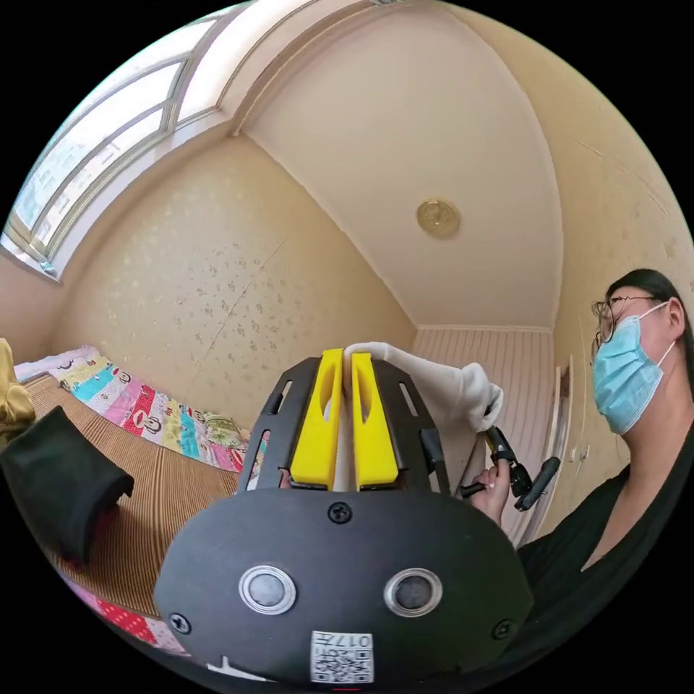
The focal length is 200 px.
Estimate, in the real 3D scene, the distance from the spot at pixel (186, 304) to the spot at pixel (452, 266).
About 3.16 metres
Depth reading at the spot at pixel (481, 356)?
About 2.94 metres
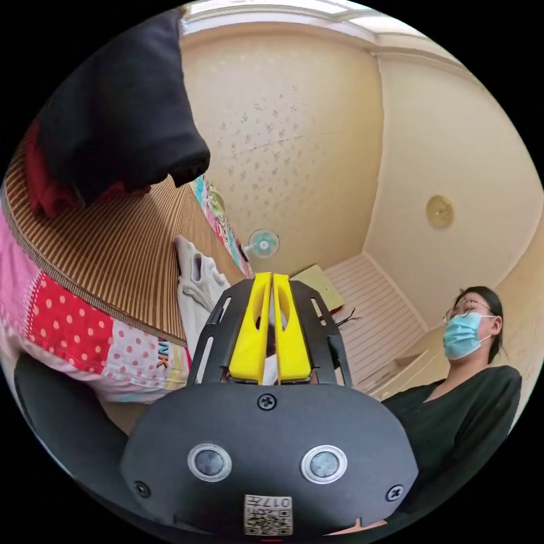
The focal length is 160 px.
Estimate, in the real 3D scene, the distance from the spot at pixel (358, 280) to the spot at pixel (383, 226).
About 1.32 metres
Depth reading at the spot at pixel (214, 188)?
About 1.47 metres
